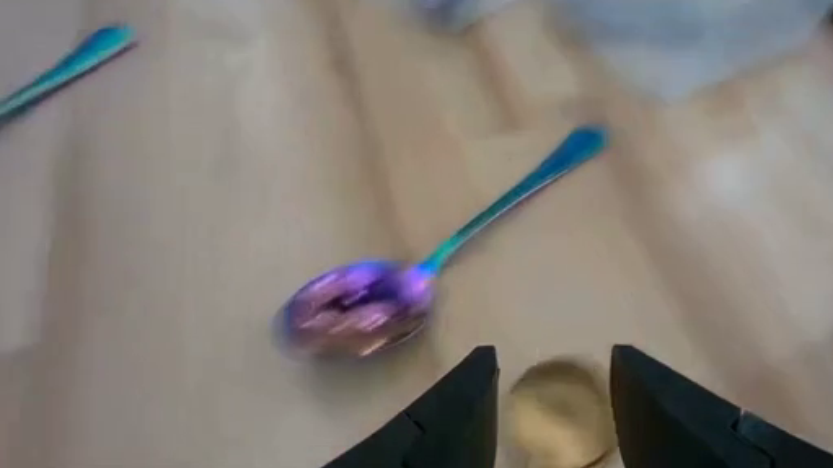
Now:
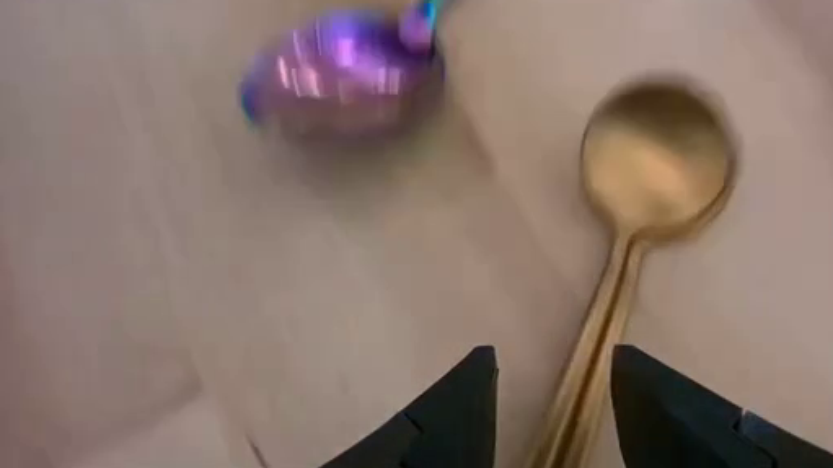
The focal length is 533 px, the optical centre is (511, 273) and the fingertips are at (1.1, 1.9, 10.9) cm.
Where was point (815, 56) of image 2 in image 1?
[713, 354]
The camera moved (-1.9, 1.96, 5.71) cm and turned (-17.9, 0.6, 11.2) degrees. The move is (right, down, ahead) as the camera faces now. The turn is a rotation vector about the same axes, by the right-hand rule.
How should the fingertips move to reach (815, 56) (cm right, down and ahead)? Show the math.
Same point in image 1: (713, 354)
Lens distortion: small
Without the rotation = (713, 354) rotated by (17.9, -0.6, -11.2) degrees = (705, 146)
Parallax in x = 705 - 815 = -110 px
Pixels from centre = 705 - 511 = 194 px
Depth = (focal length * move right - pixels from centre * move ahead) / parallax = (533 * (-1.9) - 194 * 5.71) / (-110) = (-1012.7 - 1107.74) / (-110) = -2120.44 / (-110) = 19.3 cm
Right of the camera: about 11.2 cm
Down from the camera: about -8.0 cm
Offset = (right, down, depth) - fingertips = (11.2, -8.0, 19.3) - (1.1, 1.9, 10.9) = (10.1, -9.9, 8.4) cm
If I closed now, would that point be between the fingertips? no
